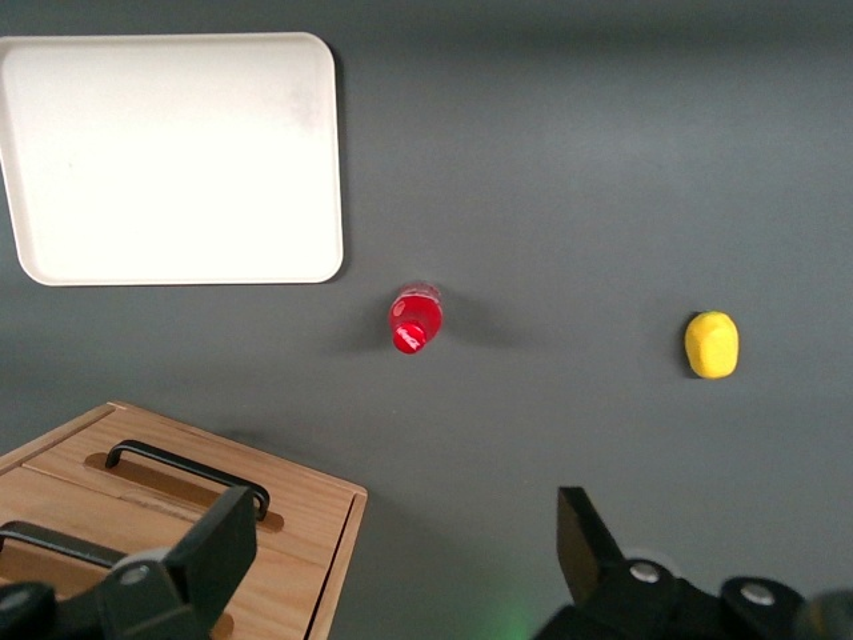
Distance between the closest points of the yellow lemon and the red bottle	29.5 centimetres
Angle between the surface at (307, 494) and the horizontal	89 degrees
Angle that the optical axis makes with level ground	78 degrees
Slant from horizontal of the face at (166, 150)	0 degrees
